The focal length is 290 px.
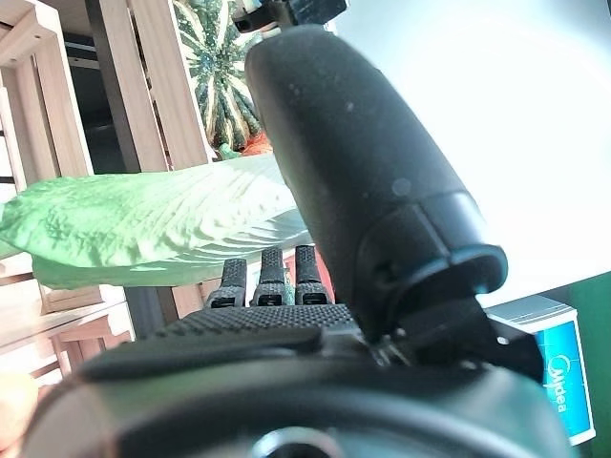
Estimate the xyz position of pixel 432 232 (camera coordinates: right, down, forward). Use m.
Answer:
(0.025, 0.002, 0.055)

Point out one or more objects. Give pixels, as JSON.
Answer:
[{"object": "green leaf", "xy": [142, 225]}]

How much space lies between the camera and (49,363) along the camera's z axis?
1.308ft

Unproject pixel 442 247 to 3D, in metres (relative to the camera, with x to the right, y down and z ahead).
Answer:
(0.026, 0.004, 0.054)

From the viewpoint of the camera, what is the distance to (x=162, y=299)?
1.330 ft

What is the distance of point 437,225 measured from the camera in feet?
0.183

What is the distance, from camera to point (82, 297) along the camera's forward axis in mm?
392

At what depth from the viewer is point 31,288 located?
16.14 inches

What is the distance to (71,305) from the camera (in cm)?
39.3

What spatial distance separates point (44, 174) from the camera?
0.434 m

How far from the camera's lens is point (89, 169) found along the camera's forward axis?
0.408 m
